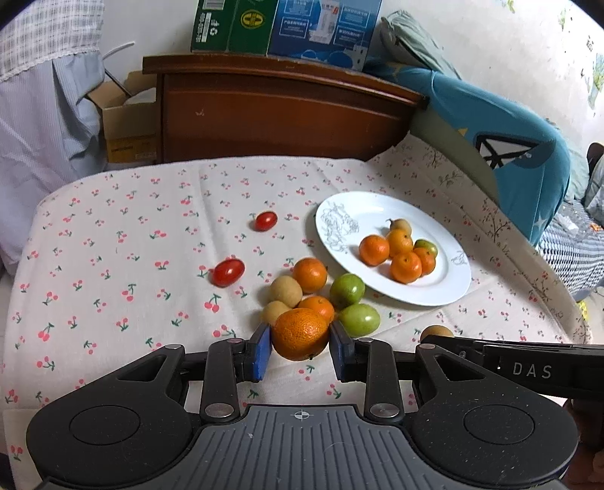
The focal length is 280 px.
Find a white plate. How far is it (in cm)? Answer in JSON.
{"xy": [347, 216], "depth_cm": 35.1}
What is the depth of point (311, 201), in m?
0.371
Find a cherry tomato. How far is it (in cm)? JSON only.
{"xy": [227, 273], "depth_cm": 23.2}
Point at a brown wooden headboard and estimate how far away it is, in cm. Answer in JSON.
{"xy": [221, 104], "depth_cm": 37.9}
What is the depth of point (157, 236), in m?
0.263
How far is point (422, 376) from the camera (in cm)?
8.1
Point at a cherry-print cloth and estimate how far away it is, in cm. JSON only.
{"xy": [112, 283], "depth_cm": 20.9}
